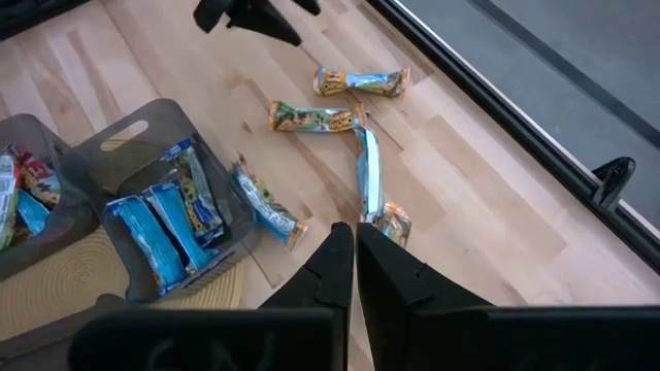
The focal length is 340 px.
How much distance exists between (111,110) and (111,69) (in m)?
0.075

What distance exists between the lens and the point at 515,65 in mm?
1538

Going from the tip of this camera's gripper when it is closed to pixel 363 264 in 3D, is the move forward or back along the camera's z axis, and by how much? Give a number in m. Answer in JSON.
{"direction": "back", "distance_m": 0.018}

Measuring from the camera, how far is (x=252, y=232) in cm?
33.7

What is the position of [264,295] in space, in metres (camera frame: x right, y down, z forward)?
(-0.071, 0.125, 0.376)

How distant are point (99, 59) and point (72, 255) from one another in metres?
0.300

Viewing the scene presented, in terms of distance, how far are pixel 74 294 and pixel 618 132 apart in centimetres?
183.8

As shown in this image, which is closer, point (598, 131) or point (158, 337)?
point (158, 337)

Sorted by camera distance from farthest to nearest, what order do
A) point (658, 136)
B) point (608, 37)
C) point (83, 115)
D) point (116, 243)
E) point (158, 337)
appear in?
point (608, 37), point (658, 136), point (83, 115), point (116, 243), point (158, 337)

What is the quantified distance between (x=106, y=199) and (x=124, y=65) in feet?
0.743

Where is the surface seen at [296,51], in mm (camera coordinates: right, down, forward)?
(-47, -199, 503)

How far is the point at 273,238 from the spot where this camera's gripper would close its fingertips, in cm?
30.2

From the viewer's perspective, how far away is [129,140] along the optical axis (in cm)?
39.0

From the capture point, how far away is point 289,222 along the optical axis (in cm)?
37.9

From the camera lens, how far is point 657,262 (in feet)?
1.204

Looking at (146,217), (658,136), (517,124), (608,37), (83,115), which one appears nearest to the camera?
(146,217)

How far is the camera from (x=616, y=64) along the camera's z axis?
5.002 feet

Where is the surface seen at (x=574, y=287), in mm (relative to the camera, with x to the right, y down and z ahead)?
(274, 115, 368)

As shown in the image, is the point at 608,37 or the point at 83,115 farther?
the point at 608,37

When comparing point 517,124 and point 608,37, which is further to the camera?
point 608,37

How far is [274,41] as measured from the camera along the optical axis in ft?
1.676

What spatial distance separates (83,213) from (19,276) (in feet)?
0.352

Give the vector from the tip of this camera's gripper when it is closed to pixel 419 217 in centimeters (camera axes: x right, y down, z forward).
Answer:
(9.9, 2.3, 29.5)

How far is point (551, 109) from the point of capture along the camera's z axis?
4.722ft

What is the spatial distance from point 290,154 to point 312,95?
9.6cm

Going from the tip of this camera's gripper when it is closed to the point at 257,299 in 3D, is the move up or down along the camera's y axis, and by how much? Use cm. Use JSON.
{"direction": "down", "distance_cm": 11.1}

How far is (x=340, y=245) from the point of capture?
0.283ft
